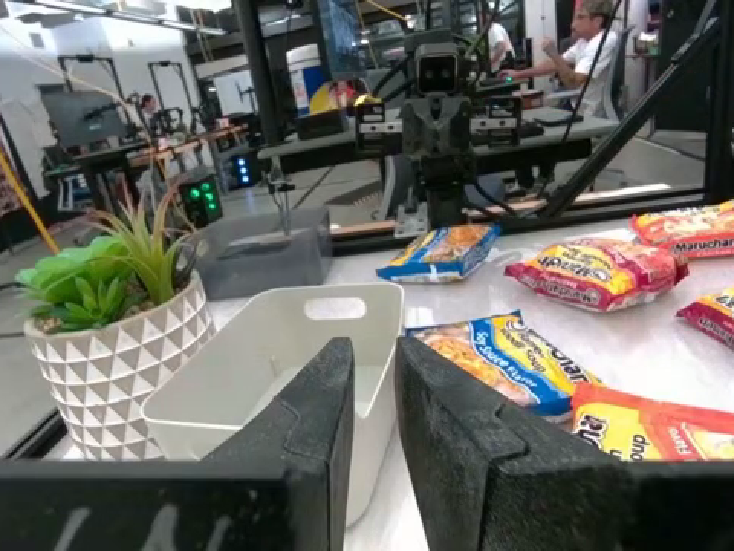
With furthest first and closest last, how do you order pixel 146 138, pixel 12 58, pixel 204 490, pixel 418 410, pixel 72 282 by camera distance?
1. pixel 12 58
2. pixel 146 138
3. pixel 72 282
4. pixel 418 410
5. pixel 204 490

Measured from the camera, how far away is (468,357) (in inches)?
15.12

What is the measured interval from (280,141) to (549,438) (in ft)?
3.918

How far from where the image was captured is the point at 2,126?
499.5 cm

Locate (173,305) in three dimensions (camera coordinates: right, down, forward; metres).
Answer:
(-0.136, 0.021, 0.338)

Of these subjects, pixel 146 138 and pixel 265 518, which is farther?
pixel 146 138

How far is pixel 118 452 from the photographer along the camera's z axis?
13.65 inches

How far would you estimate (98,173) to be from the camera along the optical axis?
4048 millimetres

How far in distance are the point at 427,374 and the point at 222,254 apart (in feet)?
2.363

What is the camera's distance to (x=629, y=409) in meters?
0.315

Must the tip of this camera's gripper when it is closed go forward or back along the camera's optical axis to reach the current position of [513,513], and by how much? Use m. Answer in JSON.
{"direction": "back", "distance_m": 0.056}

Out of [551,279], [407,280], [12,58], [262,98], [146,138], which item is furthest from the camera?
[12,58]

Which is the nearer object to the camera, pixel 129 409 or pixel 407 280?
pixel 129 409

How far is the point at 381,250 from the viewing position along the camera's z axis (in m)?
0.767

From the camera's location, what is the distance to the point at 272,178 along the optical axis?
3.963 ft

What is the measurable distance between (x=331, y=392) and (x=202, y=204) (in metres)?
5.251

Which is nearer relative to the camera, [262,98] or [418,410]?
[418,410]

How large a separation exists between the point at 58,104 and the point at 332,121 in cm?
374.2

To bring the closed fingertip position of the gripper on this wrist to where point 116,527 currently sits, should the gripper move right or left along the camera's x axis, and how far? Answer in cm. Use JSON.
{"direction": "left", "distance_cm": 2.1}

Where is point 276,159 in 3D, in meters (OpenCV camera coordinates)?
(-0.216, -0.272, 1.158)

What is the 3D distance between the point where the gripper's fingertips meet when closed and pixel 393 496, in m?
0.234

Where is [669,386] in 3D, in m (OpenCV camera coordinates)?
(0.217, 0.080, 0.369)

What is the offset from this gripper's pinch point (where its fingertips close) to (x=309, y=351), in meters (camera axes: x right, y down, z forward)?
(-0.056, 0.050, 0.347)

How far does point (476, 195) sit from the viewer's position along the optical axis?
847mm

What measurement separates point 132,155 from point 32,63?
82.05 inches

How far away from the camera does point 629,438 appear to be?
28.5 cm

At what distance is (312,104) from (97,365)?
1.087m
